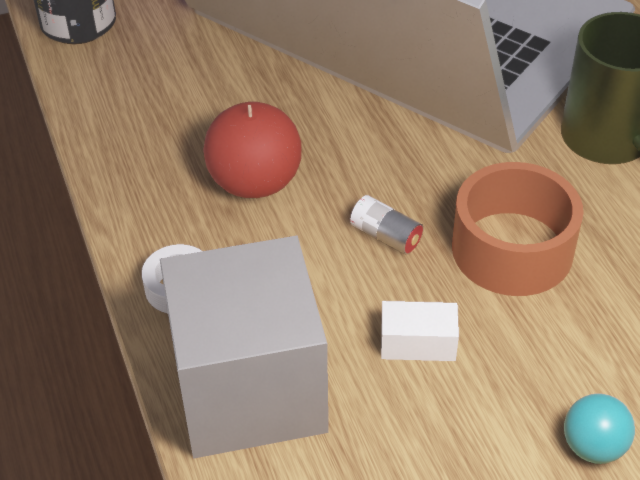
[request] Quick one: depth of point (x=397, y=249)?
[reply] About 86.0 centimetres.
[request] what is distance of the box located at (x=247, y=345) to the camera
[reply] About 68.7 centimetres.
[request] Which of the two, point (x=209, y=1) or the block located at (x=419, y=331), is further from the camera?
[reply] Point (x=209, y=1).
[request] What's the camera's distance to the battery located at (x=386, y=224)?
[reply] About 85.6 centimetres.
[request] Quick one: point (x=565, y=264) or point (x=0, y=4), which is farther out from the camera?
[reply] Point (x=0, y=4).
[request] In this image, is point (x=120, y=203) over 40 centimetres away from the camera? Answer yes or no.
[reply] Yes.
[request] What's the range from the camera to point (x=386, y=80)?
[reply] About 94.8 centimetres.
[request] How far is point (x=274, y=74) from me, looking through this camera?
[reply] About 101.1 centimetres.
